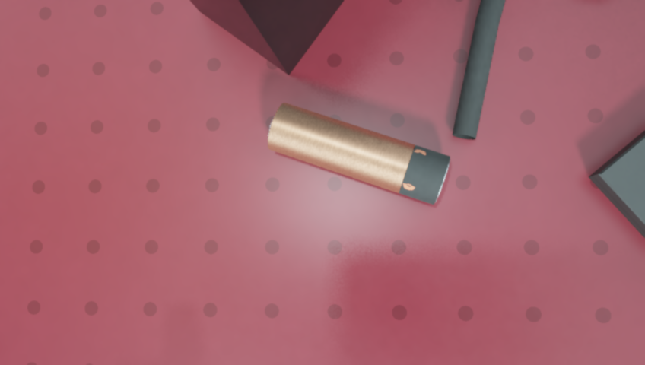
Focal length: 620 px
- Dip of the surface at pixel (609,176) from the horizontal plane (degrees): 1
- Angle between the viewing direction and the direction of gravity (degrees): 8
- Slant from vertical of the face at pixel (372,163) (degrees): 71
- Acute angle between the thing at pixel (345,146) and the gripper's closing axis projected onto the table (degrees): 20
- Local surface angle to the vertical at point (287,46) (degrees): 0
